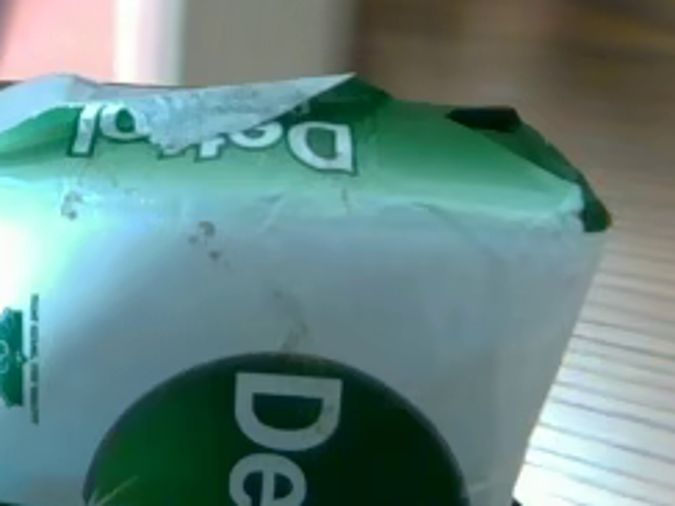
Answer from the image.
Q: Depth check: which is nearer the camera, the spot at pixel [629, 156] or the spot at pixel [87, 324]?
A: The spot at pixel [87, 324].
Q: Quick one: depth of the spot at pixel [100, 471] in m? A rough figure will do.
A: 0.07 m.
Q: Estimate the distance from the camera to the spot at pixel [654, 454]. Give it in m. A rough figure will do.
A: 0.20 m.
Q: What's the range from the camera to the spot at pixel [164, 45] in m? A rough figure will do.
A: 0.12 m.
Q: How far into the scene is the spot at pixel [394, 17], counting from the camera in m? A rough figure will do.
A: 0.20 m.
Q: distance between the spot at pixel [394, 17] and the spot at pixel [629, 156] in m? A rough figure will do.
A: 0.06 m.
